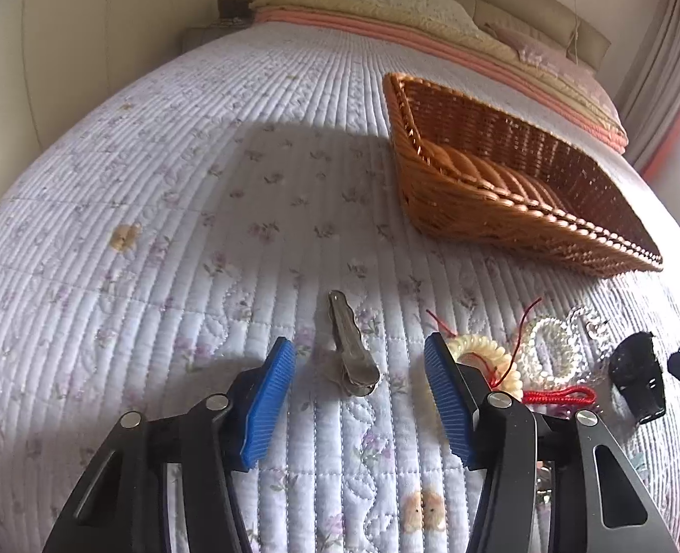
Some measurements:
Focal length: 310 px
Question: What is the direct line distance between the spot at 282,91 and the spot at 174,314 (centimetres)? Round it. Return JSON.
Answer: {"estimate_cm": 29}

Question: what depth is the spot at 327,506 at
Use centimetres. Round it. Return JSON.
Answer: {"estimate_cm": 9}

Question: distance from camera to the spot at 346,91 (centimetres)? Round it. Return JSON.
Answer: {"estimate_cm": 34}

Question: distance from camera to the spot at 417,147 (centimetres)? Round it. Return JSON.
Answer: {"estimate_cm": 14}

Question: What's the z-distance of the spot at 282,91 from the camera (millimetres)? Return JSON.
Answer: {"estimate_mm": 305}

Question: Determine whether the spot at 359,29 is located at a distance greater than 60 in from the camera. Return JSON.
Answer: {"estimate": false}

